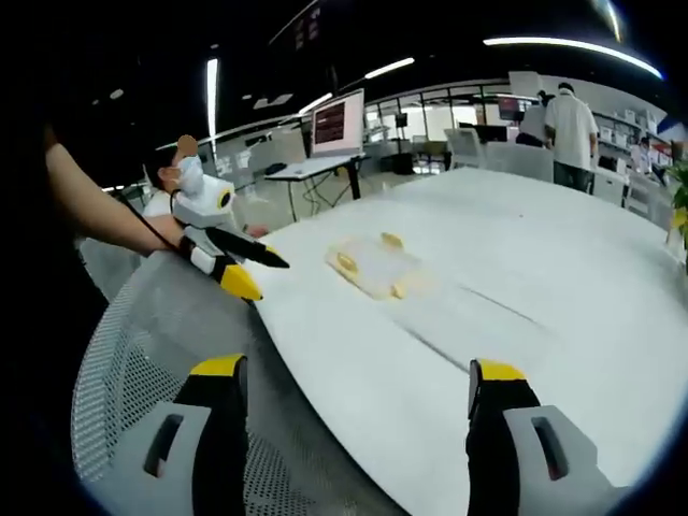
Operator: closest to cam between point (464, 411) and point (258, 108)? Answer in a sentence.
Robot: From the camera's viewpoint, the closer of point (464, 411) and point (258, 108) is point (464, 411).
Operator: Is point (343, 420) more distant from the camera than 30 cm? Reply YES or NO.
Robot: NO
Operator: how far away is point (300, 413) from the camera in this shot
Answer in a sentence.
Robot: The distance between the lens and point (300, 413) is 18.4 cm.
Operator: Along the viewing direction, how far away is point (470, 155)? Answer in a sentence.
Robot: The distance between the camera and point (470, 155) comes out to 191.9 cm.
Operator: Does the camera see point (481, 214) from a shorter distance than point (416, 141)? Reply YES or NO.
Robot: YES
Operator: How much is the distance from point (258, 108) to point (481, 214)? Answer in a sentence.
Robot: The straight-line distance between point (258, 108) and point (481, 214) is 577.6 cm.
